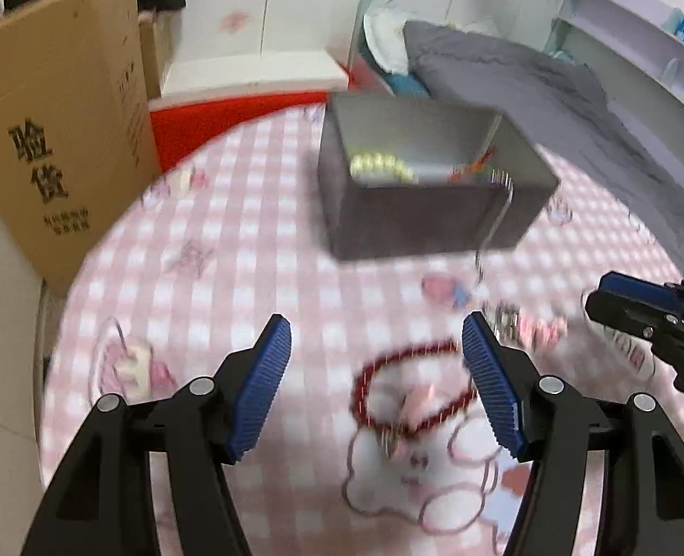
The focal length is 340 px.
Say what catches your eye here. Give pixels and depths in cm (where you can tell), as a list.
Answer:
- silver metal tin [419, 201]: 16.9 cm
- pale green bead bracelet [380, 165]
- dark red bead bracelet [413, 389]
- red bench [220, 113]: 91.6 cm
- cardboard box [48, 124]
- pink checked tablecloth [264, 290]: 18.9 cm

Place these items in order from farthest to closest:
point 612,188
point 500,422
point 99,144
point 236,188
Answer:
point 612,188
point 99,144
point 236,188
point 500,422

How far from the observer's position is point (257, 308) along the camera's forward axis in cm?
18.2

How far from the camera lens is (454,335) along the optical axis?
18.8cm

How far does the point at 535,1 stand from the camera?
3.486 feet

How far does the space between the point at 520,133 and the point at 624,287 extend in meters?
0.134

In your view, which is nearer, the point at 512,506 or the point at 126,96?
the point at 512,506

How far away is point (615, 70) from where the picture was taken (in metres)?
1.034

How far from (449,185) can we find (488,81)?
102.5 cm

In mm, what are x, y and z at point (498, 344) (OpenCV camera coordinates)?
(45, 21, 92)

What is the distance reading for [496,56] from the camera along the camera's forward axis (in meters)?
0.983

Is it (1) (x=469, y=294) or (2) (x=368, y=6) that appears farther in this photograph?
(2) (x=368, y=6)

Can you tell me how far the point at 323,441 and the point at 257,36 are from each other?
135.0 centimetres

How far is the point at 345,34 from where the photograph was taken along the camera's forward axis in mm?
1119

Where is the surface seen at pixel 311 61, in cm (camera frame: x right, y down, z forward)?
(-12.9, -77.4, 106.1)

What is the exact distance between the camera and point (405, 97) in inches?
8.24

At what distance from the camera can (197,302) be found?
0.178 m

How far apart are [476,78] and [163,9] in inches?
39.88
